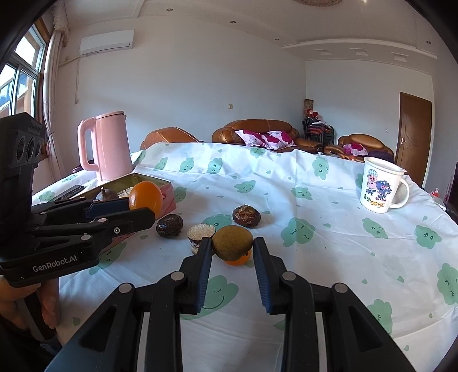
**Which horizontal direction does the dark round fruit at (169, 226) take toward the printed mug in this image, right or left?
(a) right (b) left**
(a) right

**Would carrying the dark round fruit at (169, 226) to the pink kettle move it farther from the camera or closer to the camera?
(a) farther (b) closer**
(a) farther

**If the pink kettle were picked up and set down at the printed mug, which way would it have moved across the image: left or right?
(a) right (b) left**
(a) right

**Getting the pink kettle to the brownish-yellow fruit at (232, 240) means moving it which way on screen, right or left?
(a) left (b) right**
(b) right

**Does the brownish-yellow fruit at (232, 240) measure more than 6 centimeters in width?
(a) Yes (b) No**
(b) No

**With the pink kettle as the fixed target, is the dark round fruit at (169, 226) moved down or up in the image?
(a) down (b) up**
(b) up

**In the displayed image, does the pink kettle lie down or up relative to the brownish-yellow fruit at (232, 240)?
(a) up (b) down**
(a) up

